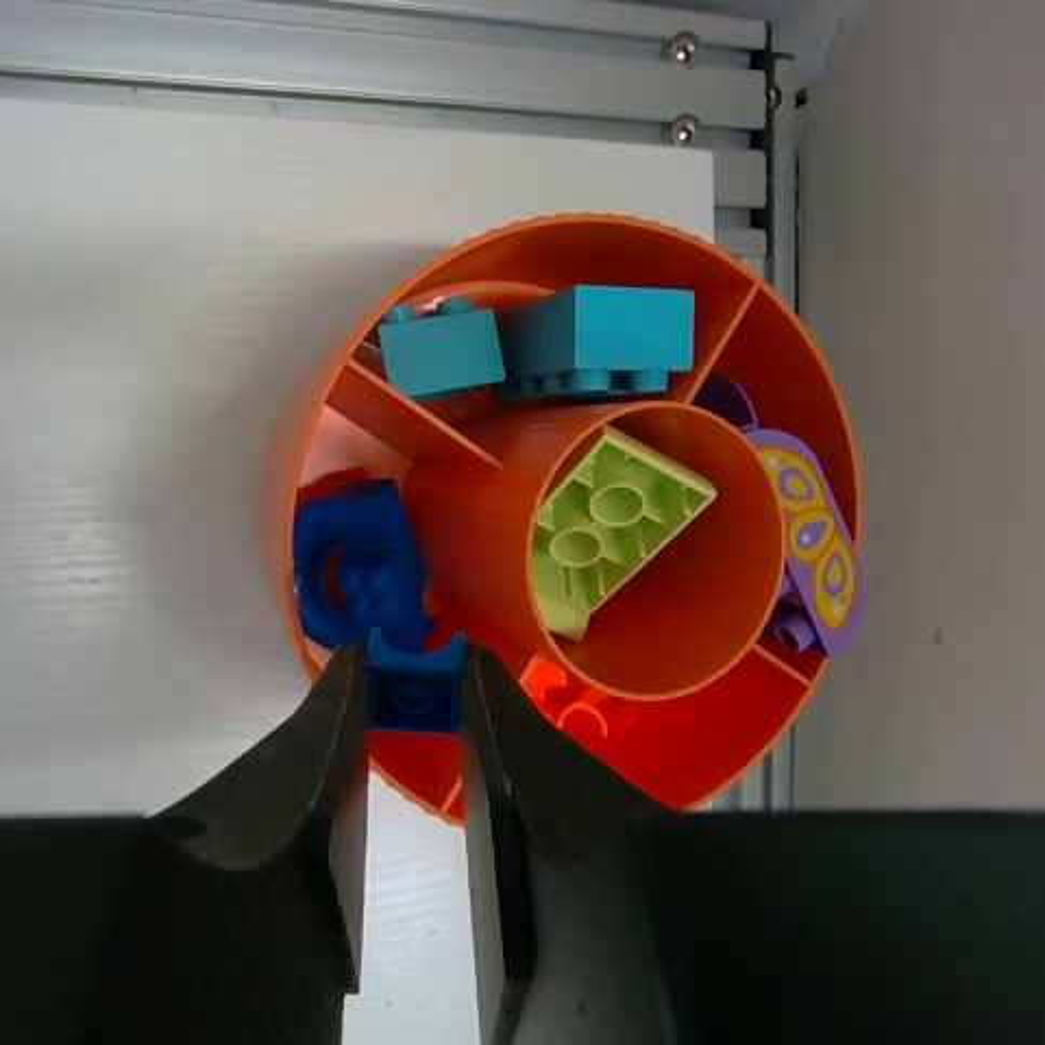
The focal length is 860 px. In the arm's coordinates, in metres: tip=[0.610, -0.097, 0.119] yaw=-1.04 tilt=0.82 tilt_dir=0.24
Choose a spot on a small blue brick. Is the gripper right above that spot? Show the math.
Small blue brick: pixel (416, 693)
Where the gripper would land: (415, 657)
Offset right in the picture ≈ -0.004 m
Offset up in the picture ≈ -0.002 m
Picture right, in the arm's axes = (cos(yaw), sin(yaw)) = (cos(-1.04), sin(-1.04)) = (0.506, -0.862)
Picture up, in the arm's axes = (-sin(yaw), cos(yaw)) = (0.862, 0.506)
Move = offset right × picture right + offset up × picture up = -0.004 × (0.506, -0.862) + (-0.002) × (0.862, 0.506) = (-0.004, 0.002) m
Target = tip + move = (0.610, -0.097) + (-0.004, 0.002) = (0.606, -0.095) m
Distance to move = √((-0.004)² + 0.002²) = 0.004 m
Lined up (within 0.02 m)? 0.004 < 0.02, so yes
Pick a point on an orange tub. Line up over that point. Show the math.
Orange tub: pixel (710, 730)
Where the gripper would land: (415, 657)
Offset right in the picture ≈ 0.094 m
Offset up in the picture ≈ -0.037 m
Picture right, in the arm's axes = (cos(yaw), sin(yaw)) = (cos(-1.04), sin(-1.04)) = (0.506, -0.862)
Picture up, in the arm's axes = (-sin(yaw), cos(yaw)) = (0.862, 0.506)
Move = offset right × picture right + offset up × picture up = 0.094 × (0.506, -0.862) + (-0.037) × (0.862, 0.506) = (0.016, -0.100) m
Target = tip + move = (0.610, -0.097) + (0.016, -0.100) = (0.626, -0.197) m
Distance to move = √(0.016² + (-0.100)²) = 0.101 m
Lined up before moving (within 0.02 m)? 0.101 ≥ 0.02, so no
